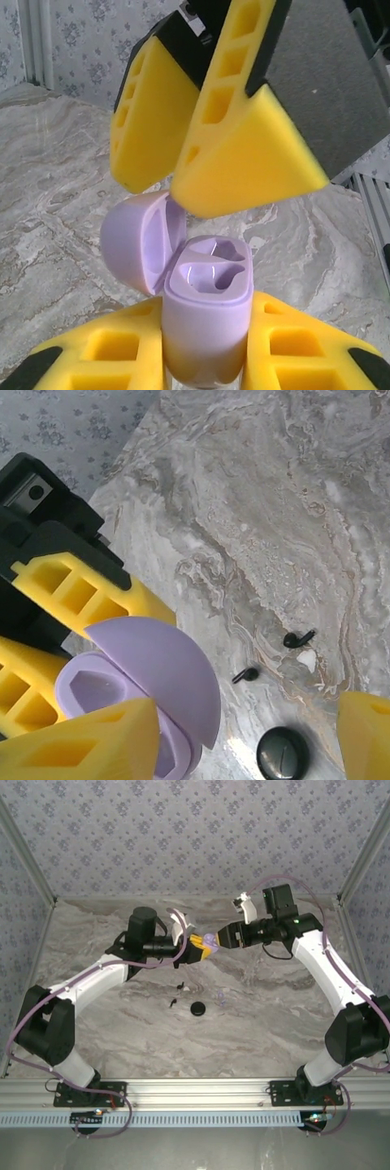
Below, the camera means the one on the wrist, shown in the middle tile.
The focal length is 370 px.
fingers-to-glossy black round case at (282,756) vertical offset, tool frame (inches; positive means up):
-8.2
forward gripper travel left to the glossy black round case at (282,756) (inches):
5.7
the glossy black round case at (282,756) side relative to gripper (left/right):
right
